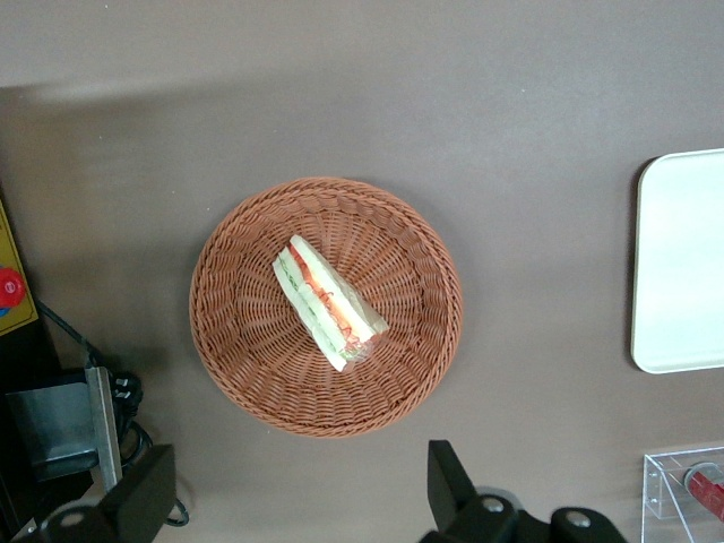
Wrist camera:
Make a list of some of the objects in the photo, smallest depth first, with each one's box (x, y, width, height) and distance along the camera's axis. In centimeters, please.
wrapped sandwich: [273, 235, 116, 136], 40.7 cm
red emergency stop button: [0, 268, 26, 41], 45.4 cm
brown wicker basket: [190, 178, 273, 260], 51.7 cm
white tray: [631, 149, 93, 224], 52.9 cm
clear acrylic box: [641, 446, 83, 97], 60.2 cm

